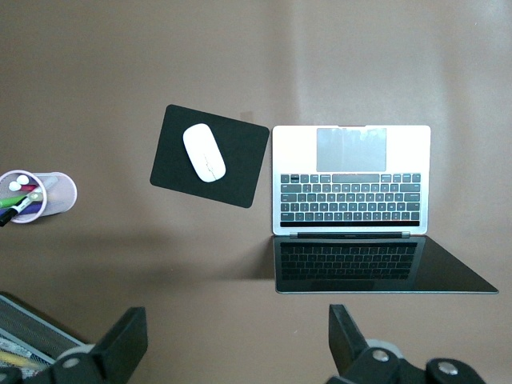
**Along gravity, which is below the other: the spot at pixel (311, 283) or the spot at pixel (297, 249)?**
The spot at pixel (297, 249).

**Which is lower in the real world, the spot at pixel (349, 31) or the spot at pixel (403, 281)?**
The spot at pixel (349, 31).

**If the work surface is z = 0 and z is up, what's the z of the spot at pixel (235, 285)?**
About 0mm.

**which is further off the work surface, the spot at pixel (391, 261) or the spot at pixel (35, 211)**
The spot at pixel (391, 261).

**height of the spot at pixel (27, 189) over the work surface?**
About 100mm.

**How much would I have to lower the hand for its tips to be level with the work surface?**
About 451mm.

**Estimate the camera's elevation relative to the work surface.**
About 610mm.

